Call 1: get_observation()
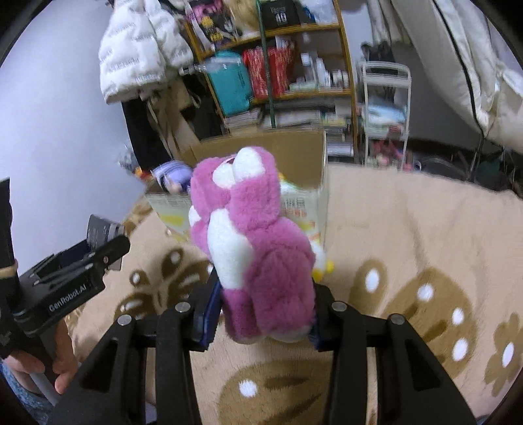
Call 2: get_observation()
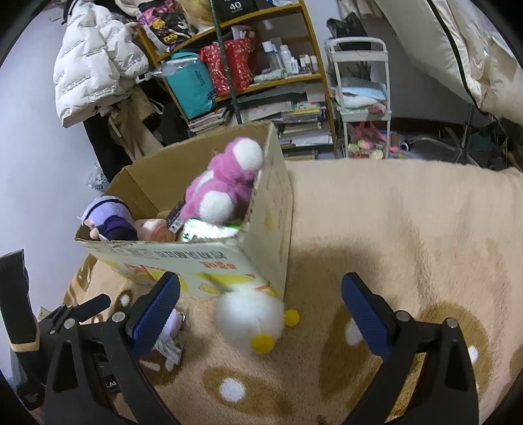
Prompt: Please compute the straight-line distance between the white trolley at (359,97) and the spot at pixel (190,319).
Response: 773 millimetres

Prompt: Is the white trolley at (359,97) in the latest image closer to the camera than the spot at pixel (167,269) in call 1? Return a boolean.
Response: false

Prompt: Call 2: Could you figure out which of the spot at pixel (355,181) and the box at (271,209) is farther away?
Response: the spot at pixel (355,181)

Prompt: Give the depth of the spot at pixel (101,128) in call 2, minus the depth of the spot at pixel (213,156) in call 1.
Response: 333 millimetres

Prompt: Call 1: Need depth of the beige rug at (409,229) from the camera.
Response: 236 millimetres

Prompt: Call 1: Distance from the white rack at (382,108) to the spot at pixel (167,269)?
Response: 918 millimetres

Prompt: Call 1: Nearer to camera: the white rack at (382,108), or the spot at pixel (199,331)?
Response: the spot at pixel (199,331)

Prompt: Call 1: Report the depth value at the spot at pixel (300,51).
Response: 786 millimetres

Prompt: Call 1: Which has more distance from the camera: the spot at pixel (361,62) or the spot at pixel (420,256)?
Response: the spot at pixel (361,62)

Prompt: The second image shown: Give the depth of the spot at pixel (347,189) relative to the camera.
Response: 245 millimetres

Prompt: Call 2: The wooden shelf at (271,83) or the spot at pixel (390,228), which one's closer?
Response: the spot at pixel (390,228)

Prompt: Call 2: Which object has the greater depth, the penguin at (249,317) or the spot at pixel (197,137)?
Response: the spot at pixel (197,137)

